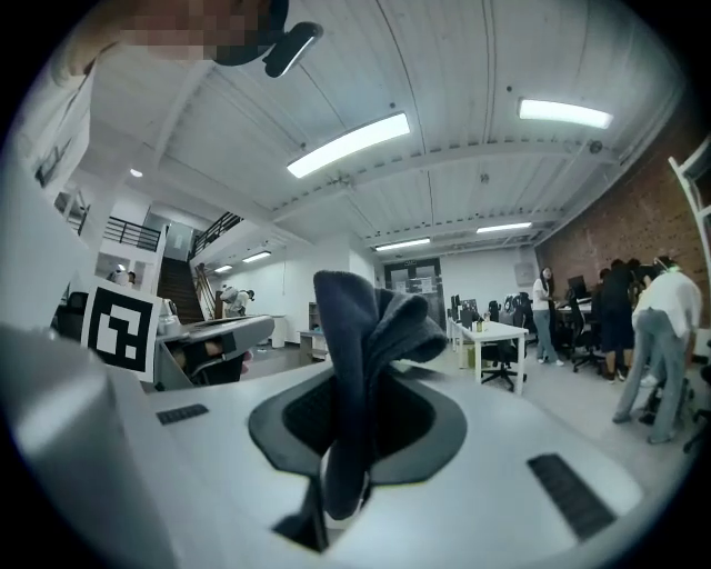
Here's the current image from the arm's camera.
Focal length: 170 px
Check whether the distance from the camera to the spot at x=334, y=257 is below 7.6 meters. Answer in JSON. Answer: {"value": true}
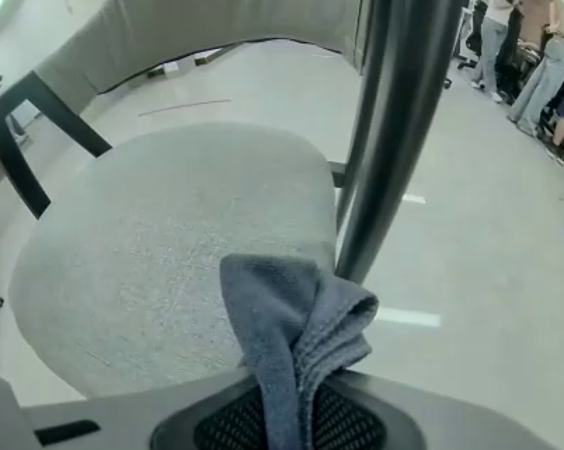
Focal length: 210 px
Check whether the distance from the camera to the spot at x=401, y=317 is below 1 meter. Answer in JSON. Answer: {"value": true}
